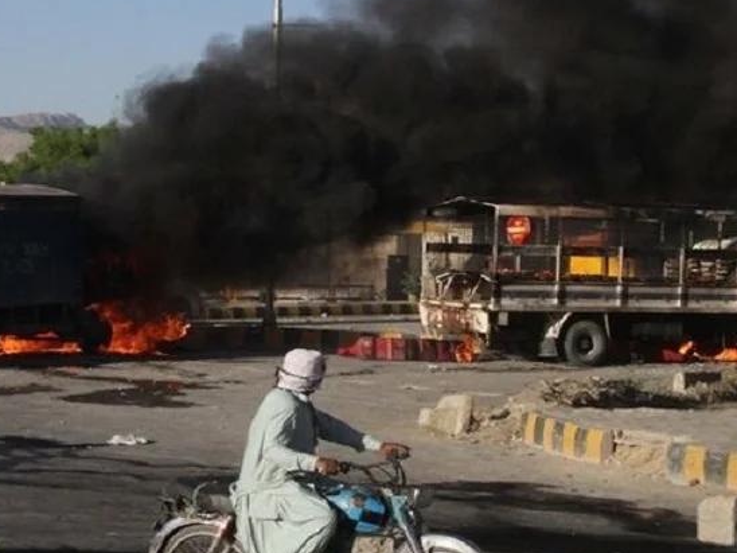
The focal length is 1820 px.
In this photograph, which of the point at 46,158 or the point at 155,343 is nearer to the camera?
the point at 155,343

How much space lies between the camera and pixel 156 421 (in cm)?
1878

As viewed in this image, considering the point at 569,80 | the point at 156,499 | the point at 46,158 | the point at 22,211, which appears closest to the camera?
the point at 156,499

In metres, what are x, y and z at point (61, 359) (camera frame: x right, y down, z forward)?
(-4.58, 1.24, 26.98)

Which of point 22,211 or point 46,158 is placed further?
point 46,158

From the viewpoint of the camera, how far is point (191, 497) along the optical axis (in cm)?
874

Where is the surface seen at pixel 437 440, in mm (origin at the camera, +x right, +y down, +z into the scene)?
(668, 1586, 17630)

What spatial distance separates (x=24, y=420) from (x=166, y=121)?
12.8 meters

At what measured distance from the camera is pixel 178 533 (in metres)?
8.60

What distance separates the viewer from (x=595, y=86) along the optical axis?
3157cm

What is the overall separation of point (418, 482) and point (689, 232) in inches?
584

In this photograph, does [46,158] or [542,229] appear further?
[46,158]

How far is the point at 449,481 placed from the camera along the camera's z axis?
580 inches

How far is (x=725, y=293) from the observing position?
93.1ft

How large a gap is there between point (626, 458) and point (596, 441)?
1.35 ft

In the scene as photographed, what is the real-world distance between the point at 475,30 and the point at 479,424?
15.5 meters

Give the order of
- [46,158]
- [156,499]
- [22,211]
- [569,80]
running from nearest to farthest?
1. [156,499]
2. [22,211]
3. [569,80]
4. [46,158]

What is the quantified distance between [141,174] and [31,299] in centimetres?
398

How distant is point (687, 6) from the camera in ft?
105

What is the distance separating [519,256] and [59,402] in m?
8.93

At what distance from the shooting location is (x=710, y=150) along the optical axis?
31.9 metres

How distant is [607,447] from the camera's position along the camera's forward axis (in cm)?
1591

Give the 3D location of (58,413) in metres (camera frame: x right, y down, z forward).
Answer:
(-3.32, 1.47, 19.42)
